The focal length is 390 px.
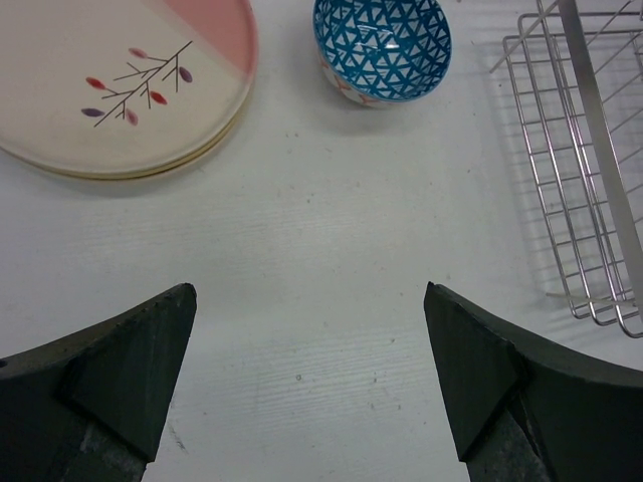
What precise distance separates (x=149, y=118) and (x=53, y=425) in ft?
0.798

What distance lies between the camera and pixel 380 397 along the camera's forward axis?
330 mm

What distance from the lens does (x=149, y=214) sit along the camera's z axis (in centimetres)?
29.9

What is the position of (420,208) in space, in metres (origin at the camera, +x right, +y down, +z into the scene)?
(0.085, -0.033, 0.362)

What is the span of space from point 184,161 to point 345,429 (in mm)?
245

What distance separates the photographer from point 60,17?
10.39 inches

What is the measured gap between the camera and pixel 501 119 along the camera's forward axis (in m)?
0.398

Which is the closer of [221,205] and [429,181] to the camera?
[221,205]

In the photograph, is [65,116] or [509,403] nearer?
[509,403]

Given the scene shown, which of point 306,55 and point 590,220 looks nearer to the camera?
point 306,55

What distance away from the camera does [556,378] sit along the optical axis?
6.8 centimetres

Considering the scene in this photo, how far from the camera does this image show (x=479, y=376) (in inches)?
3.86

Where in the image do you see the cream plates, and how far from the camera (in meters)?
(122, 90), 0.268 meters

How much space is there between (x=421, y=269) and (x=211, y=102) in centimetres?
22.2

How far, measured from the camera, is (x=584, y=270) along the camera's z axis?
15.40 inches

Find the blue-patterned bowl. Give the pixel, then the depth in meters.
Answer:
(382, 45), 0.355 meters

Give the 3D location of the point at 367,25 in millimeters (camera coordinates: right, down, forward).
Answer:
(35, -196, 349)

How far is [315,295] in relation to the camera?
12.83 inches

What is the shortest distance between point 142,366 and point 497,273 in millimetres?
344
